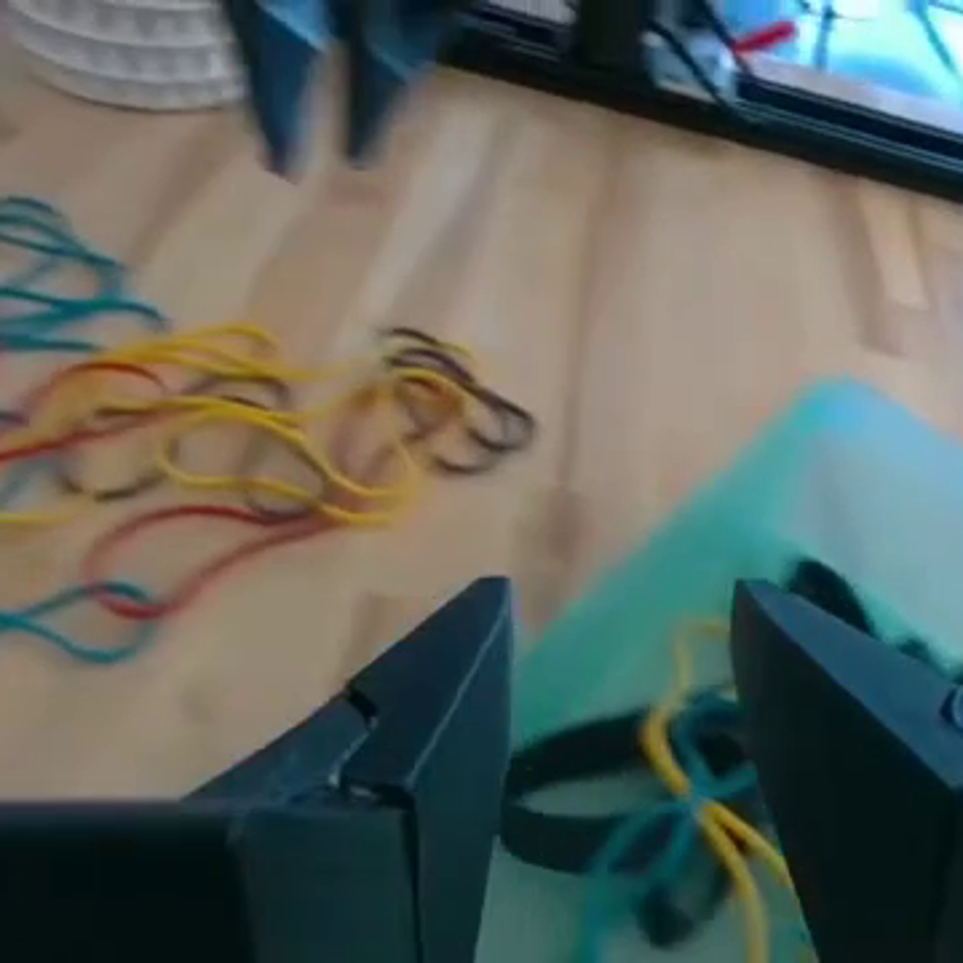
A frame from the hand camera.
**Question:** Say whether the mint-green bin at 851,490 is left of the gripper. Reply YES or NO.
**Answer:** NO.

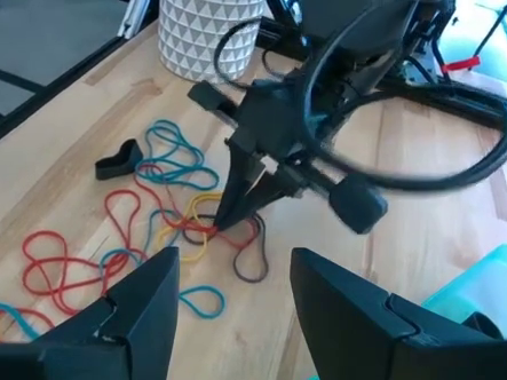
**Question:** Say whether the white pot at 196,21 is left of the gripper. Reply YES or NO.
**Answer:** YES.

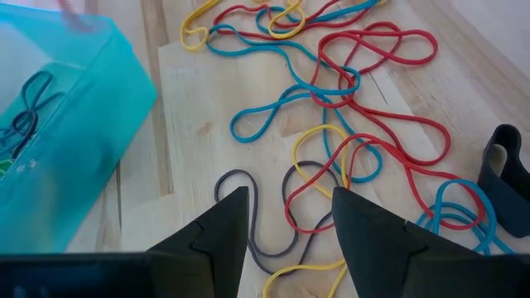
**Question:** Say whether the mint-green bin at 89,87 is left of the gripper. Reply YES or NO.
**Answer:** YES.

